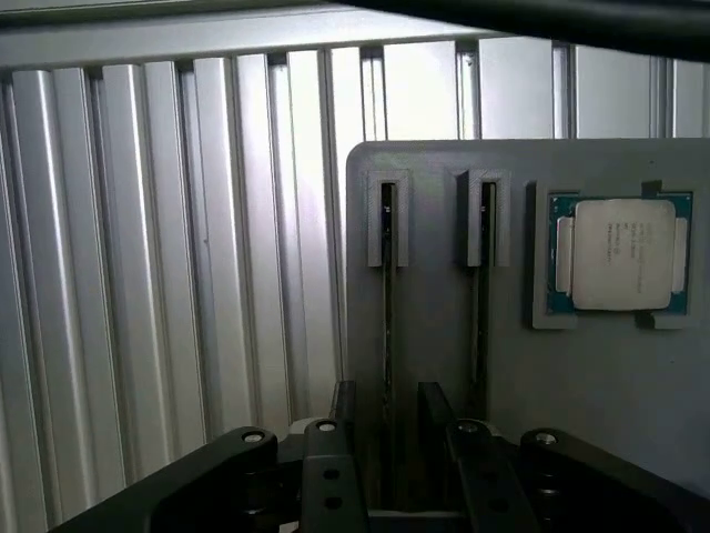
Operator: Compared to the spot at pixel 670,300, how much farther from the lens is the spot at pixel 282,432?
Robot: Roughly 0.032 meters.
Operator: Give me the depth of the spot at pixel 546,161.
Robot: Roughly 0.176 meters.
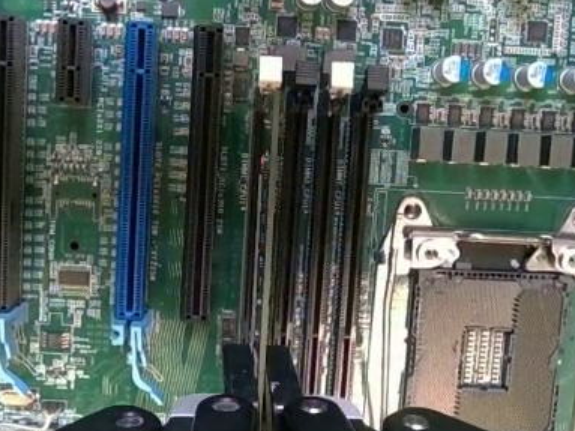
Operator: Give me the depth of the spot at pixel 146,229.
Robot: Roughly 0.181 meters.
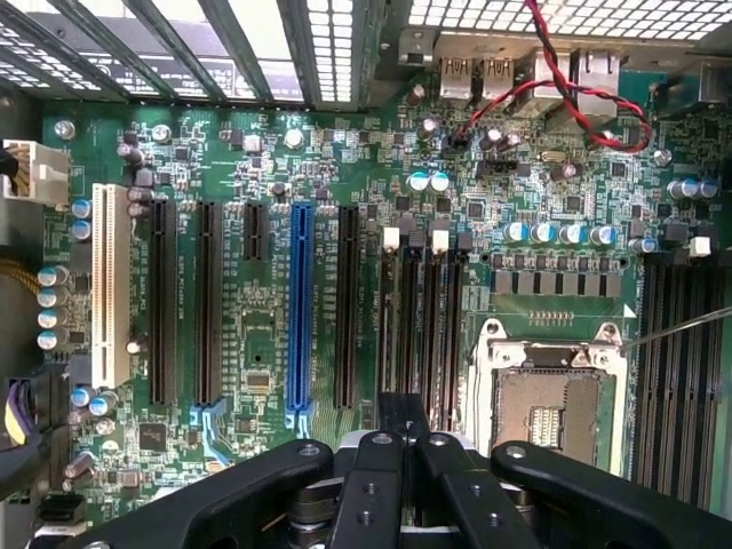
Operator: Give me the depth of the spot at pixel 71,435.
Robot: Roughly 0.202 meters.
